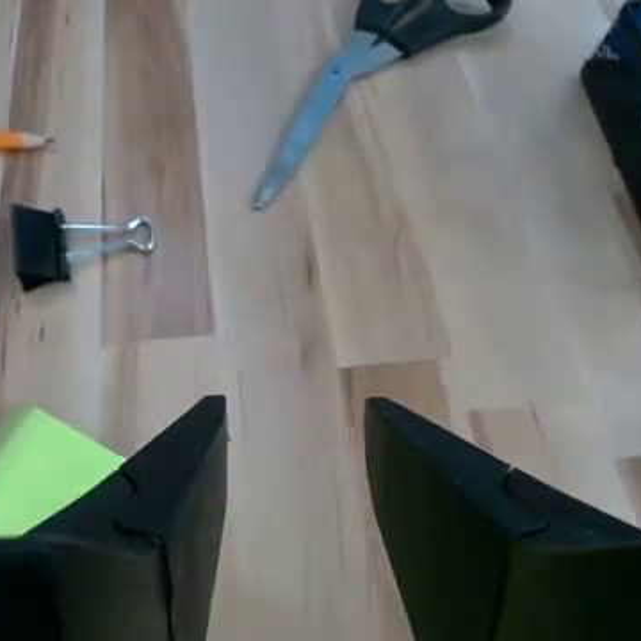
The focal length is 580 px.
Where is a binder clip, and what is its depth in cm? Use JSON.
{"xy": [45, 259], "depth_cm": 22.5}
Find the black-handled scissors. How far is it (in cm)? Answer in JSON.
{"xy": [401, 25], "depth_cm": 29.3}
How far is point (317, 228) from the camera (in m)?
0.24
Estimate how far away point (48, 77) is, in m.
0.28
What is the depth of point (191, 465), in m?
0.07
